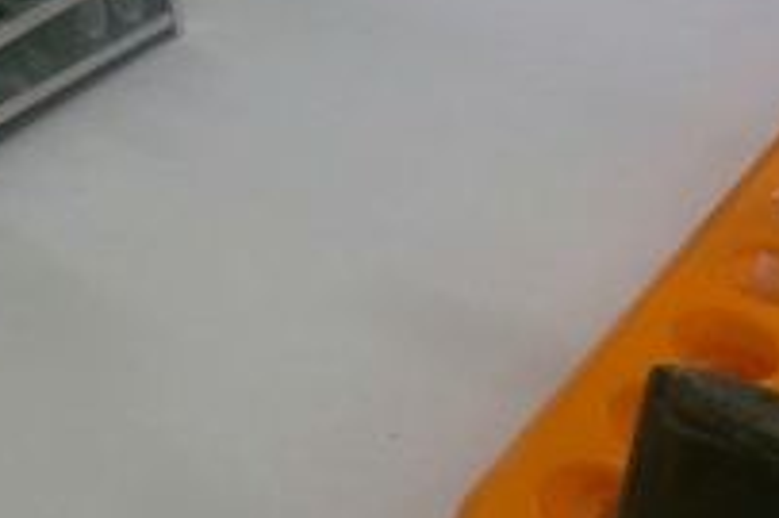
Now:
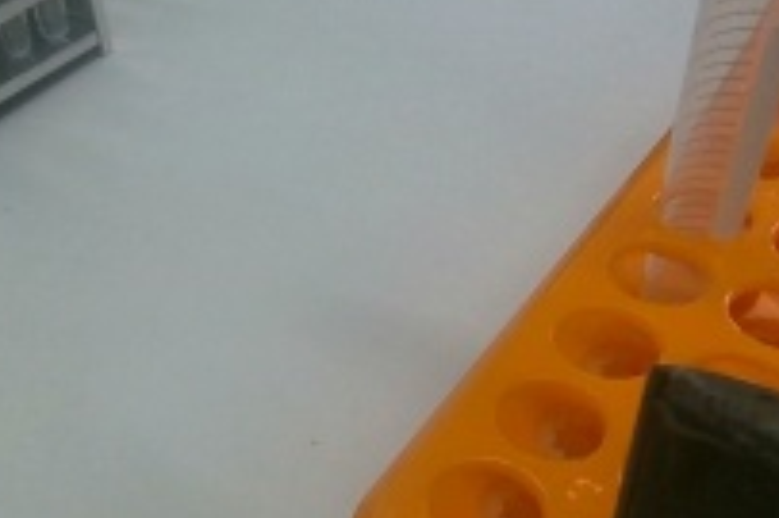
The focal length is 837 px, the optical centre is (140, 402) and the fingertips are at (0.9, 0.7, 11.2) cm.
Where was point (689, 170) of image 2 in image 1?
out of view
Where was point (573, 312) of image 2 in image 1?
[688, 312]
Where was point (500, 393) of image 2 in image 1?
[611, 392]
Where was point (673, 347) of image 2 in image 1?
out of view
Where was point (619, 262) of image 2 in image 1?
[736, 262]
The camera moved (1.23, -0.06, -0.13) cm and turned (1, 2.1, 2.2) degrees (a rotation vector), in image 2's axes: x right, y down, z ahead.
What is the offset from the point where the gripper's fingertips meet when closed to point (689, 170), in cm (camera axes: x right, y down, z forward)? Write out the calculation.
Same point in image 1: out of view, so can't triangulate
Depth ≈ 16.3 cm
Right of the camera = (x − centre x) × depth / focal length = (689 − 140) × 16.3 / 837 = 10.7 cm
Down from the camera = (y − centre y) × depth / focal length = (170 − 402) × 16.3 / 837 = -4.5 cm
Offset = (right, down, depth) − fingertips = (10.7, -4.5, 16.3) − (0.9, 0.7, 11.2) = (9.8, -5.2, 5.1) cm
Would the fingertips close on that exact spot? no
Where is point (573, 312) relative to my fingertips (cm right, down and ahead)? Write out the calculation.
Same point in image 1: (688, 312)
Lens distortion: small
Without the rotation = (688, 312) rotated by (-1, -2.1, -2.2) degrees = (641, 309)
Disparity in x = 641 − 573 = 68 px
Pixels from centre = 641 − 140 = 501 px
Depth = (focal length × move right − pixels from centre × move ahead) / disparity = (837 × 1.23 − 501 × (-0.13)) / 68 = (1029.51 − (-65.13)) / 68 = 1094.64 / 68 = 16.1 cm
Right of the camera = (x − centre x) × depth / focal length = (573 − 140) × 16.1 / 837 = 8.3 cm
Down from the camera = (y − centre y) × depth / focal length = (312 − 402) × 16.1 / 837 = -1.7 cm
Offset = (right, down, depth) − fingertips = (8.3, -1.7, 16.1) − (0.9, 0.7, 11.2) = (7.4, -2.4, 4.9) cm
Would the fingertips close on that exact spot? no
